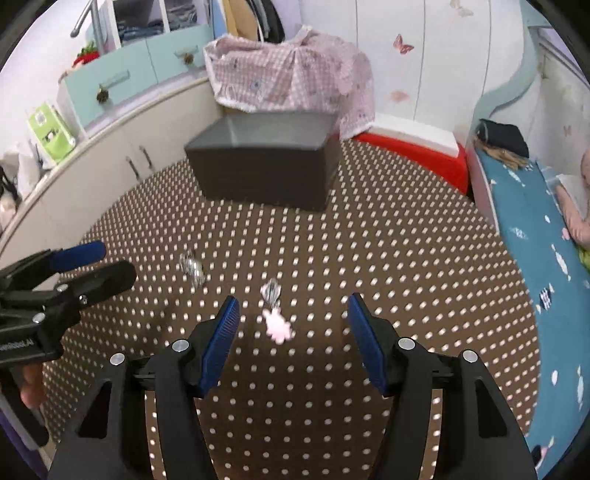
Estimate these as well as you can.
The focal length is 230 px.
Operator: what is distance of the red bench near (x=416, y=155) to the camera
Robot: 100.8 cm
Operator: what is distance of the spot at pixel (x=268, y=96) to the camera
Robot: 70.8 cm
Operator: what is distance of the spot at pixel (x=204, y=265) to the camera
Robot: 18.9 cm
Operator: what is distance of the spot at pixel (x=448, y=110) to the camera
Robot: 96.0 cm
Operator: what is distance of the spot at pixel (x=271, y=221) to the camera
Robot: 21.5 cm
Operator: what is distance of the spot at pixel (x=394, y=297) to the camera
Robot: 15.3 cm
